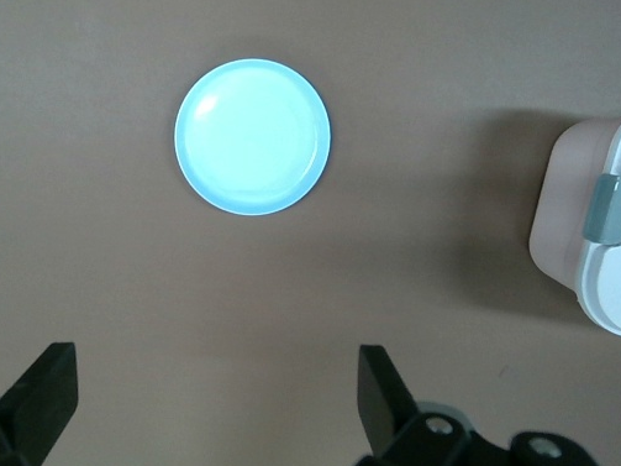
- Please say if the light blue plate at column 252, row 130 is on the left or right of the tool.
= right
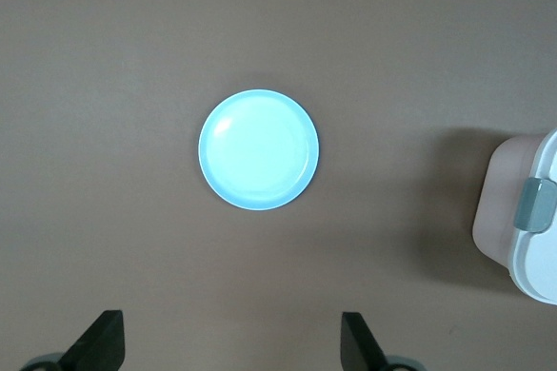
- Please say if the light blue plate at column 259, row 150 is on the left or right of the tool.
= right
